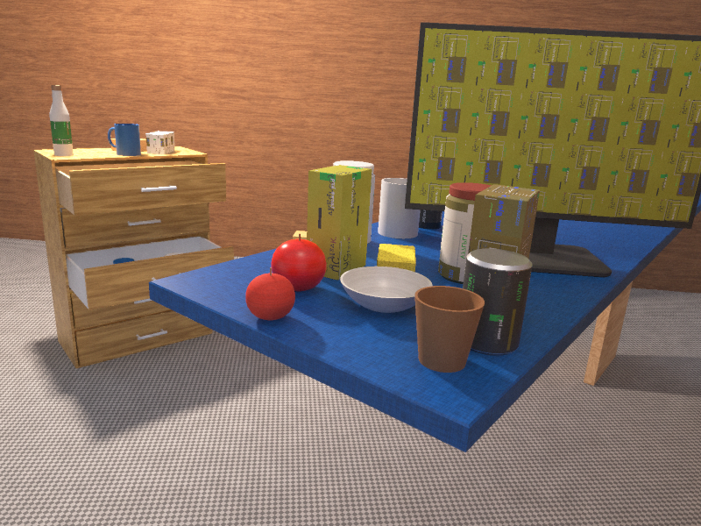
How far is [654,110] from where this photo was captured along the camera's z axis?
2.973ft

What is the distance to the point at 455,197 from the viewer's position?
82.5cm

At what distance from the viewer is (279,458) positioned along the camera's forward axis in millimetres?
1568

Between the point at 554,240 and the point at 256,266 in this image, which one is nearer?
the point at 256,266

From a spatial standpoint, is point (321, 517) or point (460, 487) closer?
point (321, 517)

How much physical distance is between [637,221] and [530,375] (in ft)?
1.697

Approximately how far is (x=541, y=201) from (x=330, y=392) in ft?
3.910

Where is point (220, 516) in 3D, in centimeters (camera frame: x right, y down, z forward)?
(-32.7, 63.8, 134.8)

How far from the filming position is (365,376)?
0.562 meters

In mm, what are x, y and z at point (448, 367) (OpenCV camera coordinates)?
(105, 112, 576)

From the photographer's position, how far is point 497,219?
0.658 meters

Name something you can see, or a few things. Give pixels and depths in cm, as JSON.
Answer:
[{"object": "mug", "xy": [395, 212], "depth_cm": 107.8}, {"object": "monitor", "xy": [560, 127], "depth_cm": 92.7}, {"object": "bowl", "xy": [384, 287], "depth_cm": 79.0}, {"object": "cup", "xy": [446, 326], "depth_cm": 55.3}]

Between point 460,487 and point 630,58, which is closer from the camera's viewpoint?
point 630,58

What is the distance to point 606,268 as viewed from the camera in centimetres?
93.7

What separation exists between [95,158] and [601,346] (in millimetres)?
1943

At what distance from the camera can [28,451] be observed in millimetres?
1543

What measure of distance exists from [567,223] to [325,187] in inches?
29.74

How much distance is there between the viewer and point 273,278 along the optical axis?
666 mm
